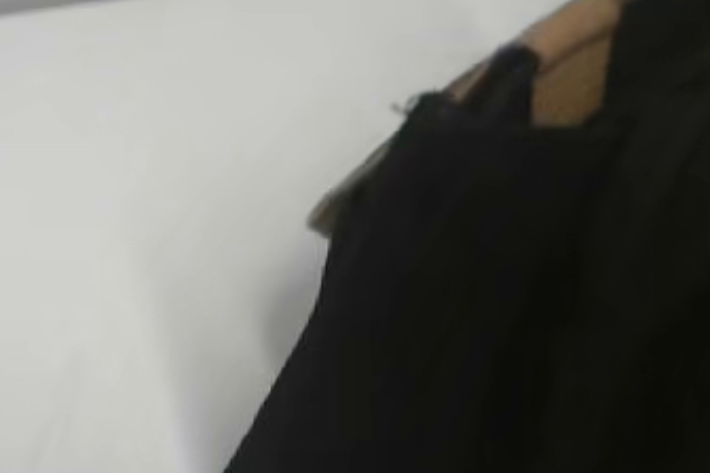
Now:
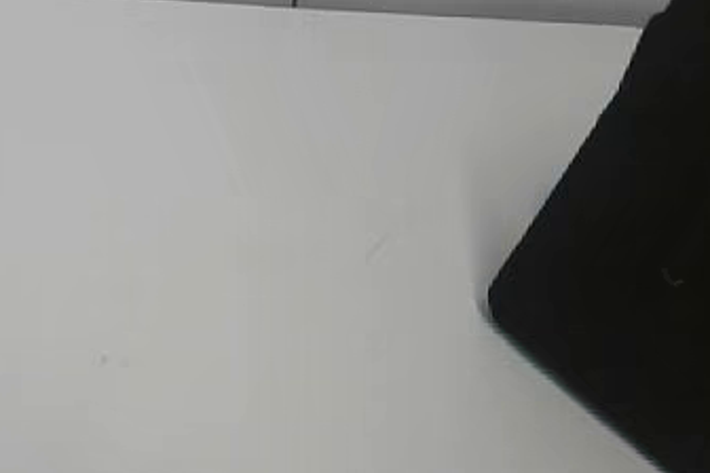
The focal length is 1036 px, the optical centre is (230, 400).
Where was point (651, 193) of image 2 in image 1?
[412, 428]
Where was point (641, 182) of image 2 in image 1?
[393, 414]
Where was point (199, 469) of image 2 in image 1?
out of view
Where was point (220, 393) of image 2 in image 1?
out of view
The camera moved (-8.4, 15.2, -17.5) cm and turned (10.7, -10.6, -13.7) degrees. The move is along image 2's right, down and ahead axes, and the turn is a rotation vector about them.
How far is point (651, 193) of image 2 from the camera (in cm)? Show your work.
Same point in image 1: (412, 428)
Lens distortion: small
Corrected for the turn = (412, 428) rotated by (-10.7, 10.6, 13.7) degrees = (588, 701)
Shift in y = 701 − 193 = 508 px
Pixels from centre = 701 − 400 = 301 px
Depth = (focal length × move down − pixels from centre × move ahead) / shift = (1036 × 15.2 − 301 × (-17.5)) / 508 = (15747.2 − (-5267.5)) / 508 = 21014.7 / 508 = 41.4 cm
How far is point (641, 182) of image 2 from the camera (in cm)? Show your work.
Same point in image 1: (393, 414)
Lens distortion: small
Corrected for the turn = (393, 414) rotated by (-10.7, 10.6, 13.7) degrees = (570, 680)
Shift in y = 680 − 182 = 498 px
Pixels from centre = 680 − 400 = 280 px
Depth = (focal length × move down − pixels from centre × move ahead) / shift = (1036 × 15.2 − 280 × (-17.5)) / 498 = (15747.2 − (-4900)) / 498 = 20647.2 / 498 = 41.5 cm
